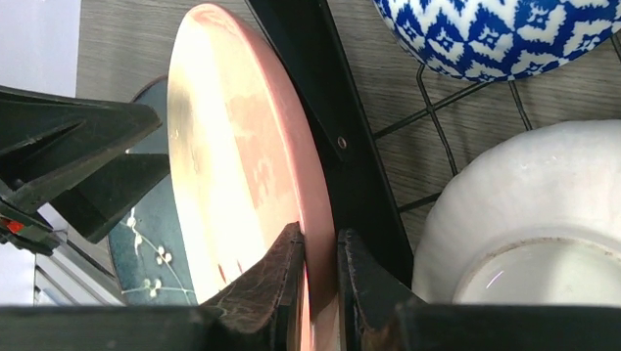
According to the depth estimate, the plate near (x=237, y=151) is 21.7 cm from the camera.
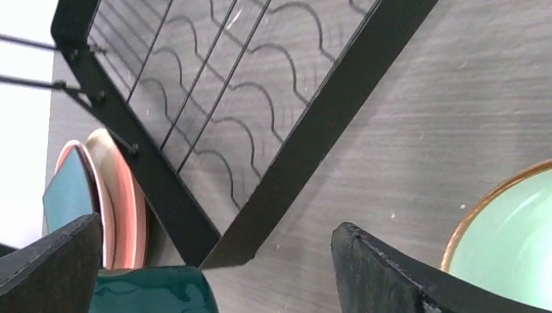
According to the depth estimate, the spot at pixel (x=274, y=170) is 29.3 cm from the camera.
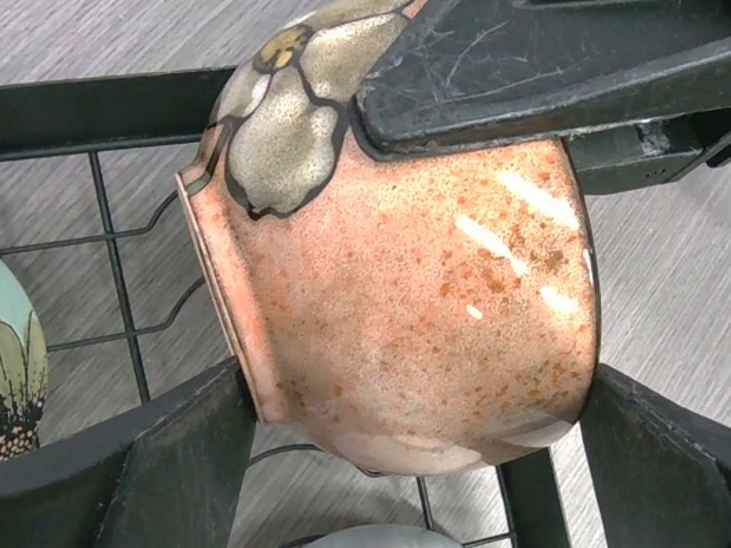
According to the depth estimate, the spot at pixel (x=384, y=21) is 11.2 cm from the camera.
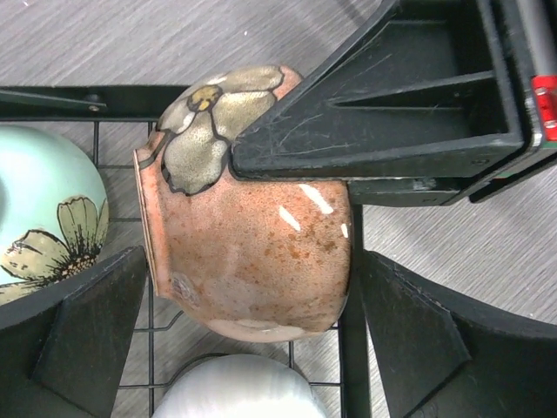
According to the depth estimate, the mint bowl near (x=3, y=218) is 17.7 cm from the camera.
